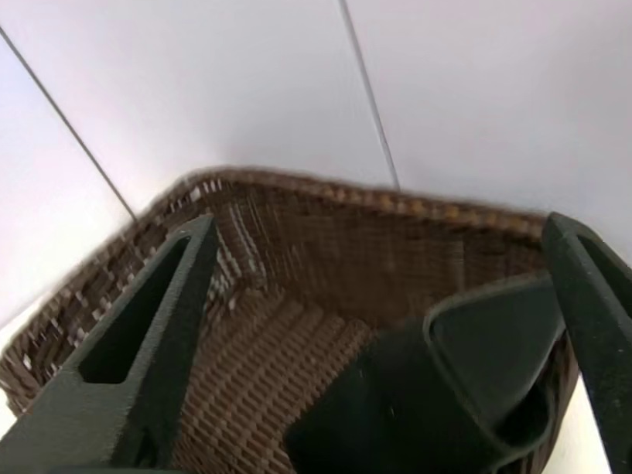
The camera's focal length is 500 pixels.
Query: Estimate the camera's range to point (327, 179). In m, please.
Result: 0.317 meters
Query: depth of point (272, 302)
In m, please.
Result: 0.396 meters
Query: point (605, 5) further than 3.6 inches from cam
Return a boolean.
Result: true
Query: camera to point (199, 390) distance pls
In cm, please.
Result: 34.9 centimeters
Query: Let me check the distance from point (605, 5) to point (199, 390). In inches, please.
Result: 12.4 inches
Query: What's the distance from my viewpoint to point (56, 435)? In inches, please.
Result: 2.7 inches
